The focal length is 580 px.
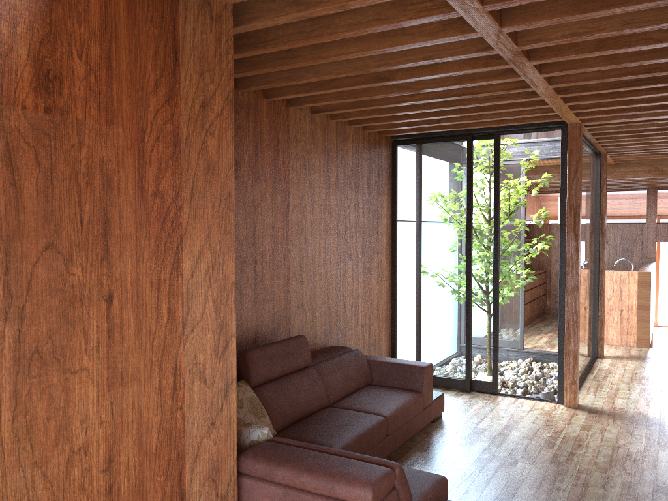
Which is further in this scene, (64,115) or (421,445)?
(421,445)

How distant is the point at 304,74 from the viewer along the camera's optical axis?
324cm

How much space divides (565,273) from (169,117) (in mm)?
3751

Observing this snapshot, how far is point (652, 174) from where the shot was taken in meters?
7.31

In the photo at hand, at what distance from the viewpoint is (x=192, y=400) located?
6.65 feet

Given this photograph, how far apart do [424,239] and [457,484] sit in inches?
97.8

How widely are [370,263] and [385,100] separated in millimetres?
1616

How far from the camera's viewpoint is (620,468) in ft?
11.5

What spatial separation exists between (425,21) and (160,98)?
44.2 inches

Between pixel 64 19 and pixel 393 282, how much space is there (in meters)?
4.18

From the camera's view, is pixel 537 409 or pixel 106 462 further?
pixel 537 409

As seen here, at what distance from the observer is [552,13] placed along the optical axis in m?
2.32

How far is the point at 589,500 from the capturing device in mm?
3104

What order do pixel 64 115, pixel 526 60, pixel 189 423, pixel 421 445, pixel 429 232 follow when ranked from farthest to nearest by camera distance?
pixel 429 232 > pixel 421 445 > pixel 526 60 > pixel 189 423 > pixel 64 115

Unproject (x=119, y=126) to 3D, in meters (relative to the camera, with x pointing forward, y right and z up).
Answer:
(1.74, -0.67, 0.38)

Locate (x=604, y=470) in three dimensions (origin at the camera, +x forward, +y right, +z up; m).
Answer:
(3.49, 1.58, -1.31)

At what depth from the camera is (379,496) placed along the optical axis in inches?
80.9

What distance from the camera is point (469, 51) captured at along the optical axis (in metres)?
2.78

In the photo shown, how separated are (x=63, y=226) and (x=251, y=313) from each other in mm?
2117

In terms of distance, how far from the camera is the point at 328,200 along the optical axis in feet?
14.6

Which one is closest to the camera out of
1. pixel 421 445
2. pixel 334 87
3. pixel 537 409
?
pixel 334 87

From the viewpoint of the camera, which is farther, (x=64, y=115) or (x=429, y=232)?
(x=429, y=232)

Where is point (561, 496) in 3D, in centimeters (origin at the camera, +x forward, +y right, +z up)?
(314, 118, -132)
